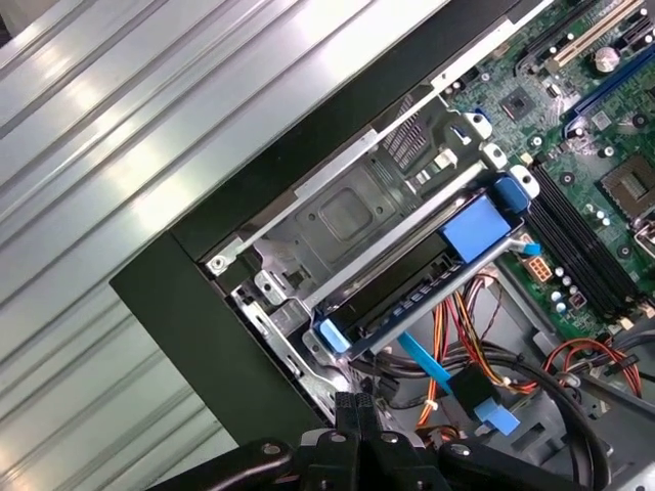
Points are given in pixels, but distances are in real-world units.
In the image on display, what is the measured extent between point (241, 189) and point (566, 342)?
0.30 meters

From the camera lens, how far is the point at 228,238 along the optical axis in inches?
6.91

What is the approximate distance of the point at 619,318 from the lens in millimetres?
310

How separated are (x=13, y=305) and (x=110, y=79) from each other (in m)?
0.22

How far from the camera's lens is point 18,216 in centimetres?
35.2

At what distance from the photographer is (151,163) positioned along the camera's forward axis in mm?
349

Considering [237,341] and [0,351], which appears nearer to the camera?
[237,341]

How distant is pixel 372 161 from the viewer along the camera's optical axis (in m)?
0.34

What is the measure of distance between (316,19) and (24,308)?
359mm

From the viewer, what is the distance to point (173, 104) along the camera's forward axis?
348 millimetres

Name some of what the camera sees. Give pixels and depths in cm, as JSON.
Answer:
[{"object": "disk", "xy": [405, 282], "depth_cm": 19.2}]

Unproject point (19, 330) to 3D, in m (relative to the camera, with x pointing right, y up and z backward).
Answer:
(-0.272, -0.071, -0.354)

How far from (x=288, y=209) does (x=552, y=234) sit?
24.3cm

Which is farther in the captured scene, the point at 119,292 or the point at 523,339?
the point at 523,339

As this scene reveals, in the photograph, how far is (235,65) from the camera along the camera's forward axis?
346 mm

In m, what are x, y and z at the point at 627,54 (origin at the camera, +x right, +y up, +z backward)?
(0.242, 0.158, -0.322)

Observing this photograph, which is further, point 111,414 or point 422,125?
point 111,414

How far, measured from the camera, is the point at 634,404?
0.26 m
